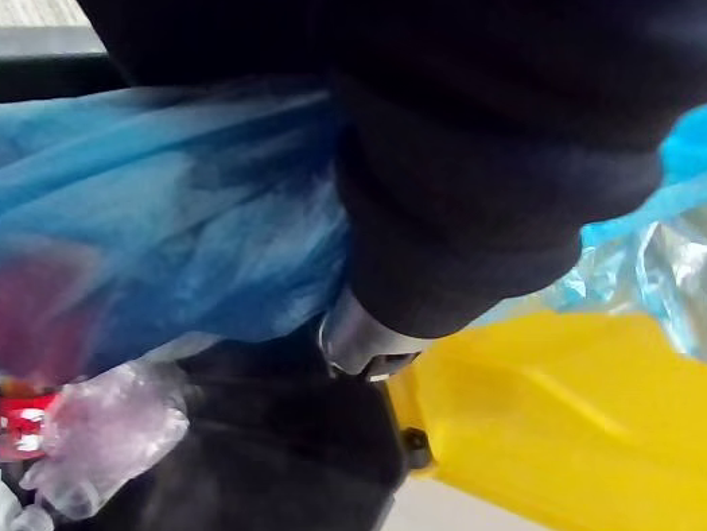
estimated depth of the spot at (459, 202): 74 millimeters
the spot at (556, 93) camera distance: 74 millimeters
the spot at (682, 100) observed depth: 74 millimeters
